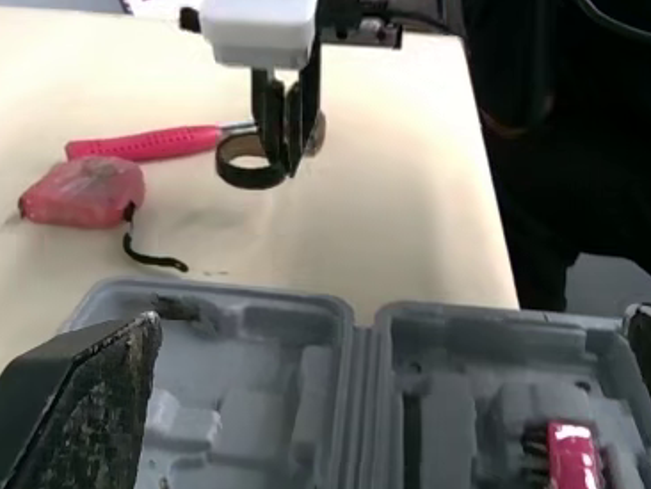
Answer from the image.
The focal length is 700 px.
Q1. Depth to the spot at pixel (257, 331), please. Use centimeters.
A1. 29.9

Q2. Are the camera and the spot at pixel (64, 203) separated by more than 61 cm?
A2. no

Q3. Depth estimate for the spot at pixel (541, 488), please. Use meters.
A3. 0.233

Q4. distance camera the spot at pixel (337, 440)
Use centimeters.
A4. 23.9

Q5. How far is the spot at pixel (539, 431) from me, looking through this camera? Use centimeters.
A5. 24.9

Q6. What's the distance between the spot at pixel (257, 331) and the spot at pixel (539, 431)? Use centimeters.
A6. 12.1

